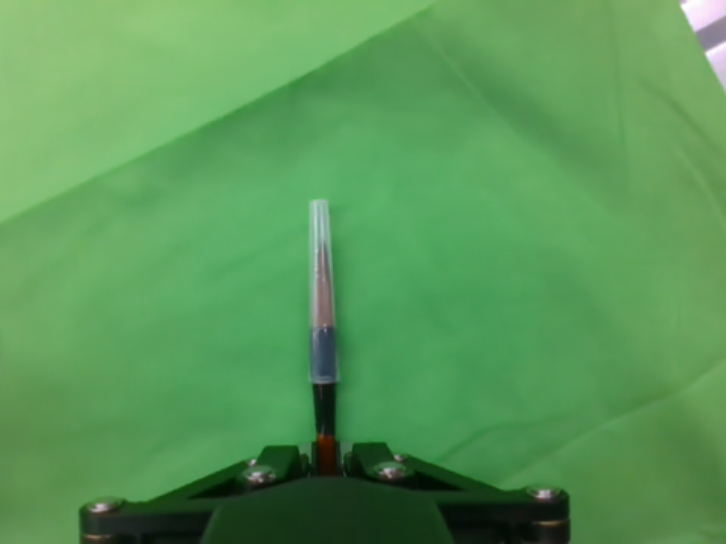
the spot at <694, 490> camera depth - 11.0 inches.
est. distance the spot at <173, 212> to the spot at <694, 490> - 9.2 inches.
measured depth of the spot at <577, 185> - 10.9 inches.
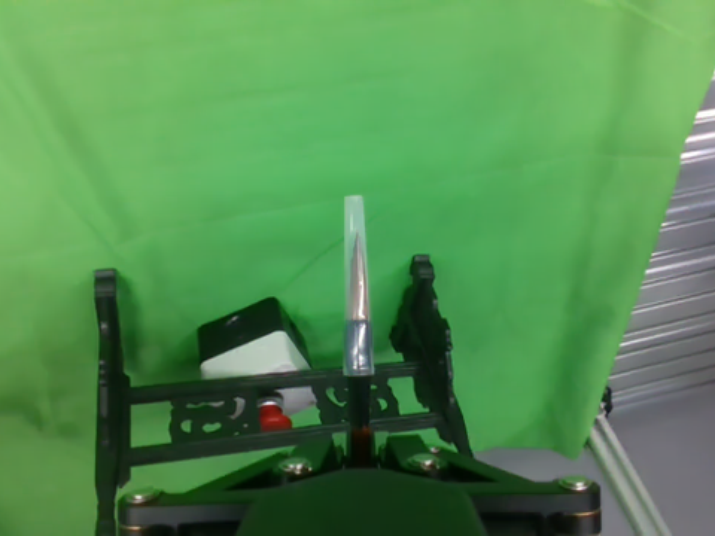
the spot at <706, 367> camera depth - 32.1 inches.
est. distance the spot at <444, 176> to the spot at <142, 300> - 9.6 inches.
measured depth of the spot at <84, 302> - 19.7 inches.
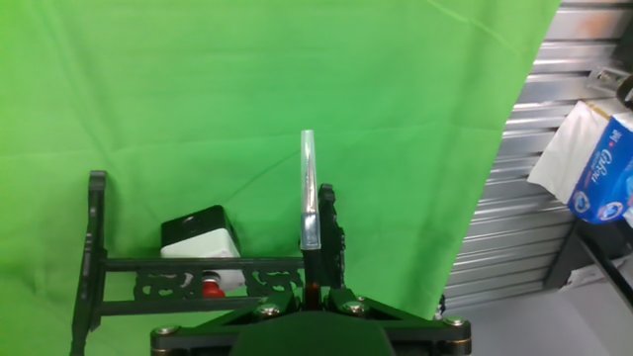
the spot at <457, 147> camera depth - 21.0 inches.
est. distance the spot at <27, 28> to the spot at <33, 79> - 1.7 inches.
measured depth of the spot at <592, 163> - 21.7 inches.
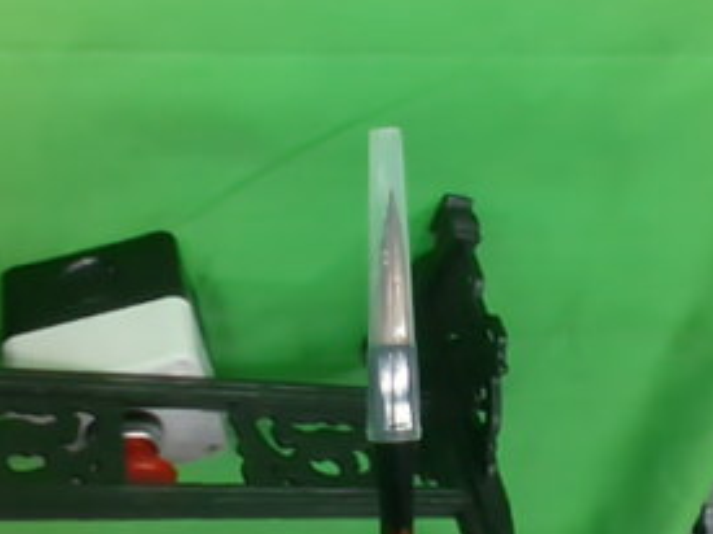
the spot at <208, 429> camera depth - 18.6 inches.
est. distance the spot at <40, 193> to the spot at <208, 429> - 4.5 inches.
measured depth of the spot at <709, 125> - 20.1 inches.
